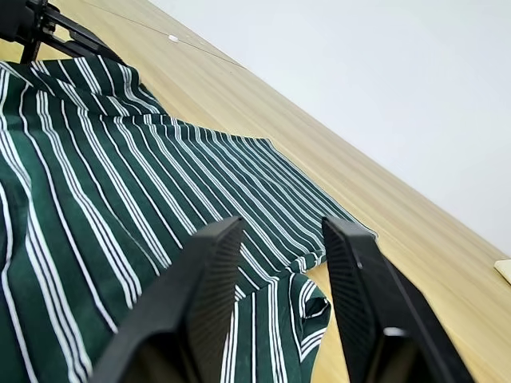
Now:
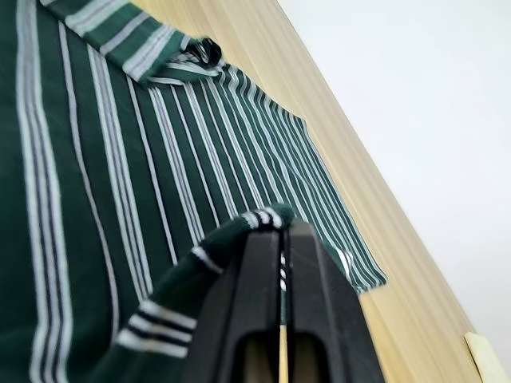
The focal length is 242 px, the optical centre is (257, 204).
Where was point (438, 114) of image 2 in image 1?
[377, 74]
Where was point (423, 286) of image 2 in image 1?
[421, 221]
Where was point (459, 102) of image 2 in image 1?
[389, 56]
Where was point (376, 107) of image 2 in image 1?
[324, 90]
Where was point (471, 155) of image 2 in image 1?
[420, 95]
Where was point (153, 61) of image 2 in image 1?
moved
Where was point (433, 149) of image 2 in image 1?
[386, 104]
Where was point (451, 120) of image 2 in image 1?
[389, 74]
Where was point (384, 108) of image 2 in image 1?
[331, 88]
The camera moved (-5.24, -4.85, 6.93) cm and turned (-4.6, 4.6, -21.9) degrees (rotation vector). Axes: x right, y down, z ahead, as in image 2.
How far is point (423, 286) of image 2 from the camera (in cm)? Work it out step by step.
Match in image 1: (421, 221)
Lens distortion: small
Corrected for the turn = (421, 221) rotated by (4.6, -4.6, 21.9) degrees = (380, 255)
Parallax in x = 380 - 423 = -43 px
Pixels from centre = 380 - 257 = 123 px
Depth = (focal length * move right - pixels from centre * move ahead) / parallax = (242 * (-5.24) - 123 * 6.93) / (-43) = (-1268.08 - 852.39) / (-43) = -2120.47 / (-43) = 49.3 cm
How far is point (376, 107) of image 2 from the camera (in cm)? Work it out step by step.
Match in image 1: (324, 90)
Lens distortion: small
Corrected for the turn = (324, 90) rotated by (4.6, -4.6, 21.9) degrees = (347, 100)
Parallax in x = 347 - 376 = -29 px
Pixels from centre = 347 - 257 = 90 px
Depth = (focal length * move right - pixels from centre * move ahead) / parallax = (242 * (-5.24) - 90 * 6.93) / (-29) = (-1268.08 - 623.7) / (-29) = -1891.78 / (-29) = 65.2 cm
